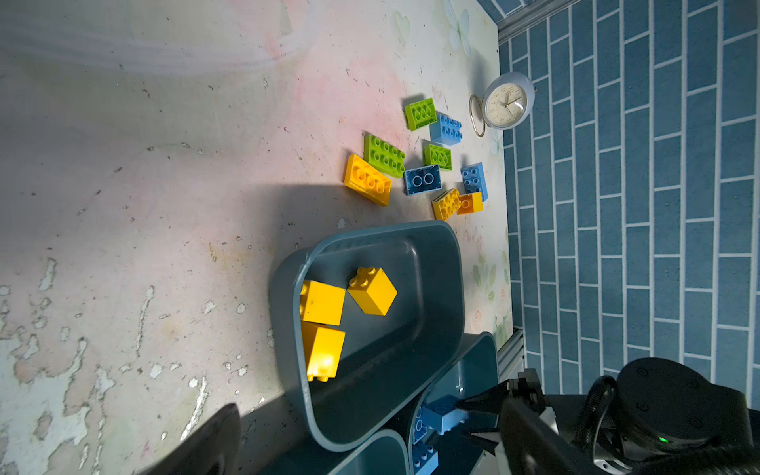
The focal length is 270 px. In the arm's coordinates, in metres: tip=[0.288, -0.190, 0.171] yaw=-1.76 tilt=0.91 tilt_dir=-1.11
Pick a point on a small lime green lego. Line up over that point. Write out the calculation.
Small lime green lego: at (384, 155)
Where the gripper would land: (217, 335)
Offset right in the picture ~ 0.172 m
Offset up in the picture ~ 0.175 m
Picture right, in the arm's axes = (cos(yaw), sin(yaw)) = (cos(-1.76), sin(-1.76)) = (-0.188, -0.982)
Picture up, in the arm's axes = (-sin(yaw), cos(yaw)) = (0.982, -0.188)
Move = offset right * picture right + offset up * picture up = 0.172 * (-0.188, -0.982) + 0.175 * (0.982, -0.188) = (0.140, -0.202) m
Target = tip + move = (0.288, -0.190) + (0.140, -0.202) = (0.428, -0.392) m
Length of the move = sqrt(0.140**2 + (-0.202)**2) = 0.246 m
Lined up to begin with (within 0.02 m)? 0.246 >= 0.02, so no
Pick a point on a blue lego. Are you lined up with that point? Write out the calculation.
Blue lego: at (423, 179)
Where the gripper would land: (217, 335)
Offset right in the picture ~ 0.244 m
Offset up in the picture ~ 0.162 m
Picture right, in the arm's axes = (cos(yaw), sin(yaw)) = (cos(-1.76), sin(-1.76)) = (-0.188, -0.982)
Picture up, in the arm's axes = (-sin(yaw), cos(yaw)) = (0.982, -0.188)
Move = offset right * picture right + offset up * picture up = 0.244 * (-0.188, -0.982) + 0.162 * (0.982, -0.188) = (0.113, -0.270) m
Target = tip + move = (0.288, -0.190) + (0.113, -0.270) = (0.401, -0.460) m
Length of the move = sqrt(0.113**2 + (-0.270)**2) = 0.293 m
Lined up (within 0.02 m)? 0.293 >= 0.02, so no
